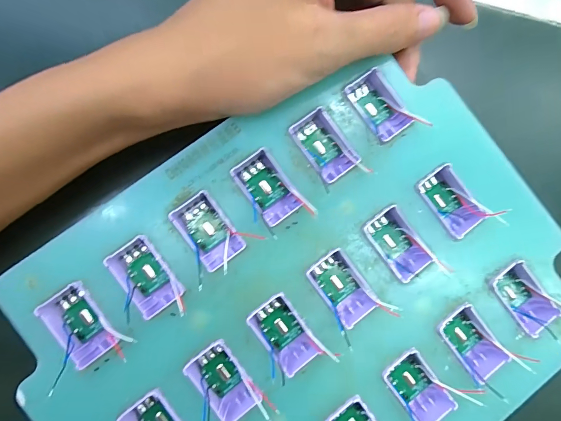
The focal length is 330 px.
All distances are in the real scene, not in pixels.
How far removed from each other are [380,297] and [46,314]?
5.51 inches

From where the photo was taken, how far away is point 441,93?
0.154m

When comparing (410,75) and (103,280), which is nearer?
(103,280)

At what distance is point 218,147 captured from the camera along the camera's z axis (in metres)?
0.143

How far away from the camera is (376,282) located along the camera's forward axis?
0.145m

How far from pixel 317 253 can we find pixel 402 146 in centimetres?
6.3

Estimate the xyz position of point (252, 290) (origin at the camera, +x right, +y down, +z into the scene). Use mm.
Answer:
(-12, 35, 141)

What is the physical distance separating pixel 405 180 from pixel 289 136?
0.057 metres

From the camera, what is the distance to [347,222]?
0.480 ft

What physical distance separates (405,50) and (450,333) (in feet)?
0.448

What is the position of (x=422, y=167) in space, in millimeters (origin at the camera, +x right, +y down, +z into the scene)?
(66, -20, 152)

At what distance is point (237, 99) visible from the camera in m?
0.132

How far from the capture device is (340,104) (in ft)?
0.491

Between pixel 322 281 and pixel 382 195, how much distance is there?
0.157ft

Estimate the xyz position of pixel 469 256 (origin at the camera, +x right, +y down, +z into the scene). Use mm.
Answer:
(86, 21, 150)

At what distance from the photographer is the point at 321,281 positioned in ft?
0.493

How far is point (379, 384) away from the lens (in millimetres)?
141

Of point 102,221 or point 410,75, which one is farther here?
point 410,75

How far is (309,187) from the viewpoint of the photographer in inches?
5.72

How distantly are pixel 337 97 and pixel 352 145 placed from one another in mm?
23
